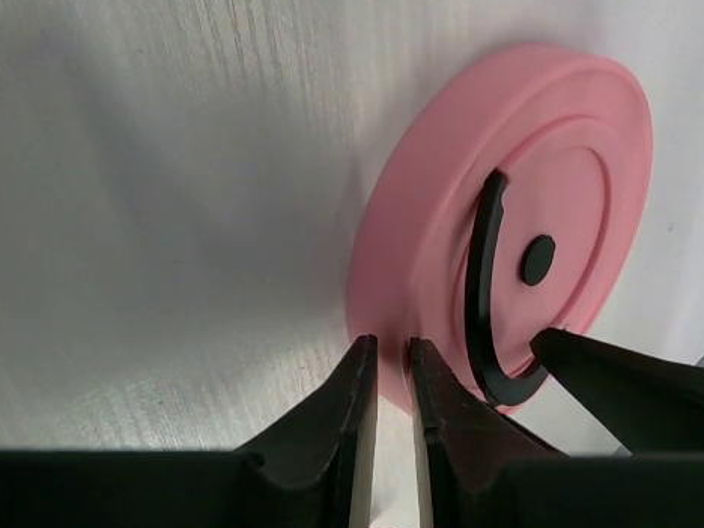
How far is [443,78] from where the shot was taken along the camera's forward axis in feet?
0.466

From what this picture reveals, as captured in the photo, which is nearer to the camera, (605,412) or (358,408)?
(358,408)

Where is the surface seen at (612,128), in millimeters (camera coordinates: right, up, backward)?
(78, 41, -169)

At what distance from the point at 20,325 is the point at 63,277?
0.41 inches

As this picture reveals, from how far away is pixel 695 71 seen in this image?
0.233m

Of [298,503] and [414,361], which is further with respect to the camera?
[414,361]

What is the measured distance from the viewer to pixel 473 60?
0.146m

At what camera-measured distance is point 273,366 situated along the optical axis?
14.4 cm

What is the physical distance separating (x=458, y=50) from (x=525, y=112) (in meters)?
0.022

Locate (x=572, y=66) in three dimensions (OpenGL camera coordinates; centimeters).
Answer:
(5.5, 4.9, -14.2)

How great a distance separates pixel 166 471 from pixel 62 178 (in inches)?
3.04

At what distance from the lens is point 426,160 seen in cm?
13.6

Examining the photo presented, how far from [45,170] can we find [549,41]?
0.434 ft

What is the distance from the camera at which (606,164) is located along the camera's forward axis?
0.175 metres

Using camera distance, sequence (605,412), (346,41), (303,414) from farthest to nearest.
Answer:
(605,412), (346,41), (303,414)

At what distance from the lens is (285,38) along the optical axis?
0.367 feet

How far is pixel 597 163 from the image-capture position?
0.177 metres

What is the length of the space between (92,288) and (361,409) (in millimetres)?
53

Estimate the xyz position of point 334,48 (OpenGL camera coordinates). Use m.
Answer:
(-0.003, 0.043, -0.120)

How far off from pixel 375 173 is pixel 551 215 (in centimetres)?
6.4

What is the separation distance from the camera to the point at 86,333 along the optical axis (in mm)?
111

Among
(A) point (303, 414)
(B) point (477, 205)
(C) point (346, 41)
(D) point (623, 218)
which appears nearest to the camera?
(A) point (303, 414)

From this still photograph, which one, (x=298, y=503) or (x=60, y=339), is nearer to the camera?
(x=298, y=503)
